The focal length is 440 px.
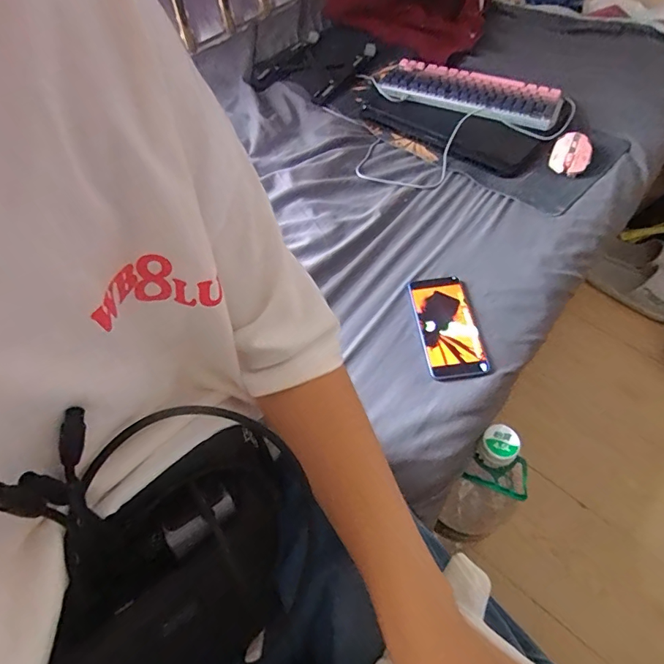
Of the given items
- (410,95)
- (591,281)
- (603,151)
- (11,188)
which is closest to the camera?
(11,188)

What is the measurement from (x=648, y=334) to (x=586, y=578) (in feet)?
1.838

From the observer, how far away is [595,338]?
102.3cm

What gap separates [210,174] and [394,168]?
2.251ft

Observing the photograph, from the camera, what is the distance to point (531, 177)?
80.1 centimetres

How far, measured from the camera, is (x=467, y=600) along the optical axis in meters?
0.298

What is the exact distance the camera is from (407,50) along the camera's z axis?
1033mm

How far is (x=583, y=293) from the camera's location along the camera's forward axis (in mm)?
1095

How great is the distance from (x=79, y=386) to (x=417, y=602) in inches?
8.78

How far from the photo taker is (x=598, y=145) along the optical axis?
0.846 m

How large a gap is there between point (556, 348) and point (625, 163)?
40.2 centimetres

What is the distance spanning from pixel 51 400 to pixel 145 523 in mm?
147

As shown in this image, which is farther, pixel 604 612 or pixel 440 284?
pixel 604 612

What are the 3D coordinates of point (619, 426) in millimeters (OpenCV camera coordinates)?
(587, 194, 899)

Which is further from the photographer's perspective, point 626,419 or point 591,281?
point 591,281

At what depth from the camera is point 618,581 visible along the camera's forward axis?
0.767m

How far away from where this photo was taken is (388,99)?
919 millimetres

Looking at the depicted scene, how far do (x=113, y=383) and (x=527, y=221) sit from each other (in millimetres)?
702

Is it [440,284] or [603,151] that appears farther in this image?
[603,151]

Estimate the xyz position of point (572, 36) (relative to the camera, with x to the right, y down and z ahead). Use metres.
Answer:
(0.577, -0.711, 1.057)

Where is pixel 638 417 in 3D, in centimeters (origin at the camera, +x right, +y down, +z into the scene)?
(63.0, 17.7, 90.6)

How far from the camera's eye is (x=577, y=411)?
36.42 inches

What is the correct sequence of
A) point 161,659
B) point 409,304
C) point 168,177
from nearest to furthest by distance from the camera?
1. point 168,177
2. point 161,659
3. point 409,304
